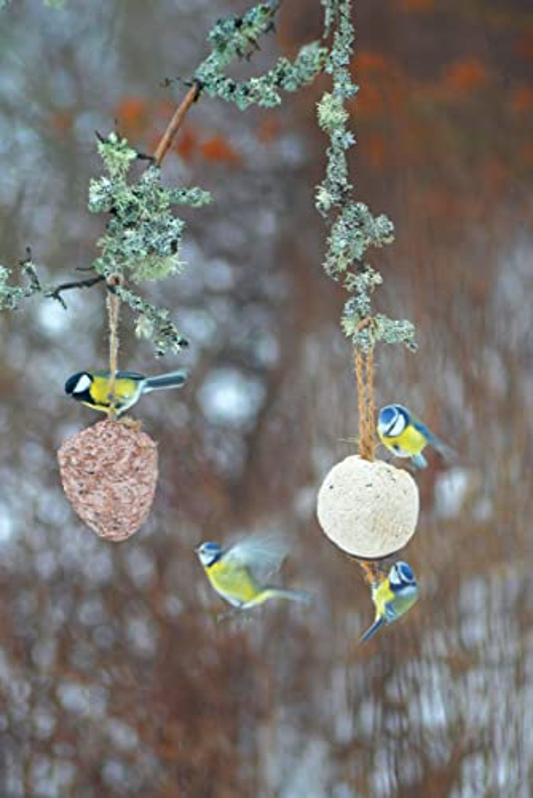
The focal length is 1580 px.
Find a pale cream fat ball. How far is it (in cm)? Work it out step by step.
Location: (367, 508)
Endpoints: (326, 478), (410, 537)
Apparent span = sqrt((410 - 326)^2 + (537 - 478)^2) = 103 px
Real span ≈ 10.7 cm
Depth = focal length * real span / apparent span = 1580 * 10.7 / 103 = 164.1 cm
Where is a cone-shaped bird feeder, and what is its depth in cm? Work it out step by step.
Location: (109, 463)
Endpoints: (109, 540), (112, 278)
Apparent span = sqrt((112 - 109)^2 + (540 - 278)^2) = 262 px
Real span ≈ 26.6 cm
Depth = focal length * real span / apparent span = 1580 * 26.6 / 262 = 160.4 cm
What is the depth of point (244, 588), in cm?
187.9
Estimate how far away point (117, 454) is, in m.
1.593
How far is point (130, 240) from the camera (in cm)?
138.1
